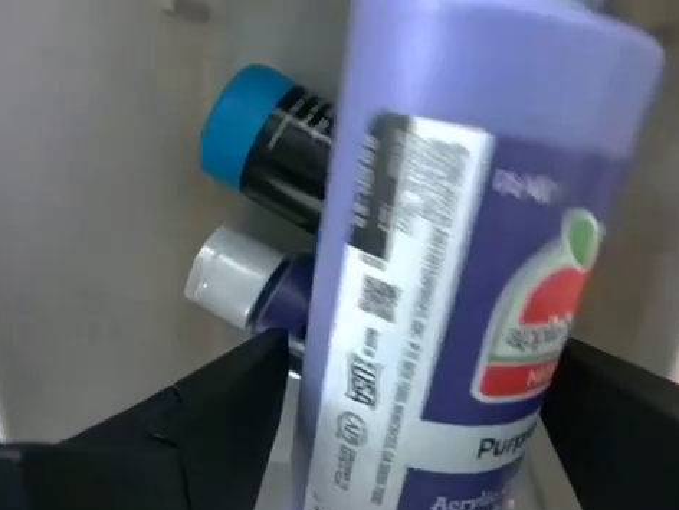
[INFO] the purple-blue labelled bottle at column 499, row 88 lateral displacement: 0.6 centimetres right
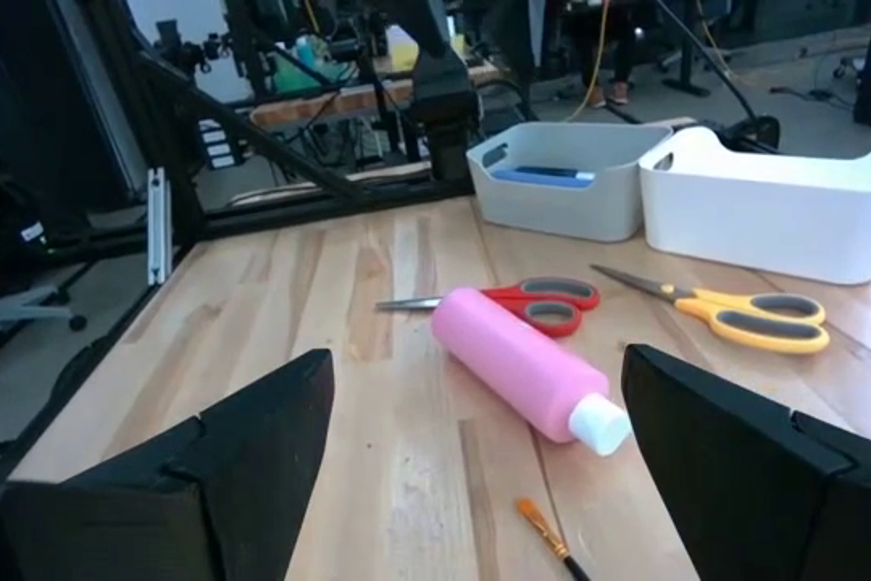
[INFO] the small grey bin at column 592, row 212 lateral displacement: 13.8 centimetres right
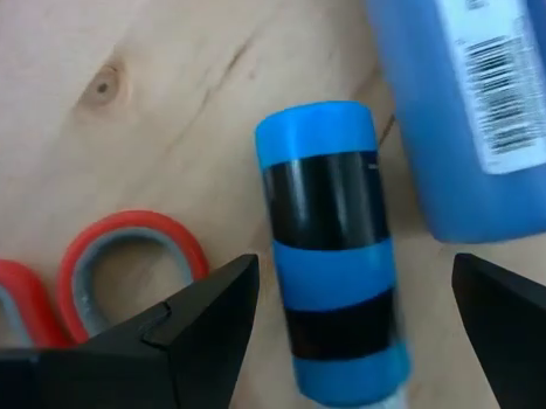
[INFO] the small blue bottle at column 491, row 116 lateral displacement: 2.9 centimetres right
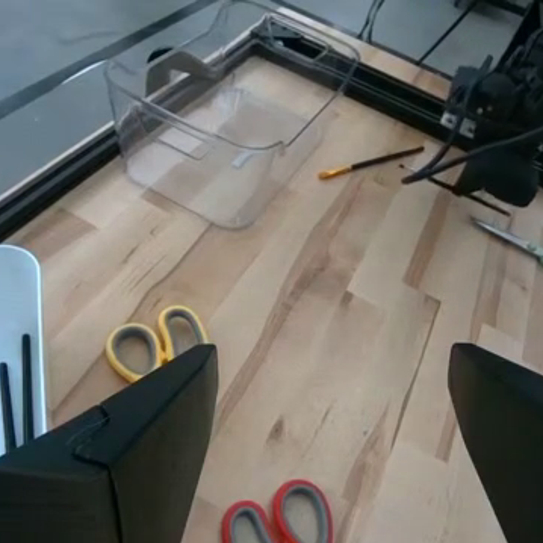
[INFO] the yellow scissors lateral displacement: 14.5 centimetres left
